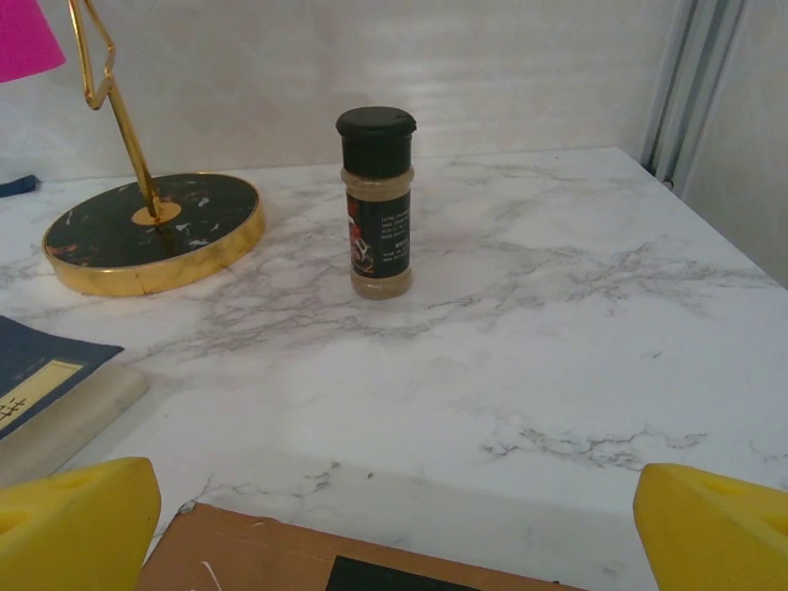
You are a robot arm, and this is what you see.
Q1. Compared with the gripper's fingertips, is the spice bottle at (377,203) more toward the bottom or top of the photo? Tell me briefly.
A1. The spice bottle at (377,203) is nearer the top of the photo than the gripper's fingertips.

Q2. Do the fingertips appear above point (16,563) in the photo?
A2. Yep.

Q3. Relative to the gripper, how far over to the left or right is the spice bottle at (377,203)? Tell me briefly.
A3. It's 1.1 cm left.

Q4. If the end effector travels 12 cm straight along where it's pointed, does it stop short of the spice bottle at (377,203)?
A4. Yep.

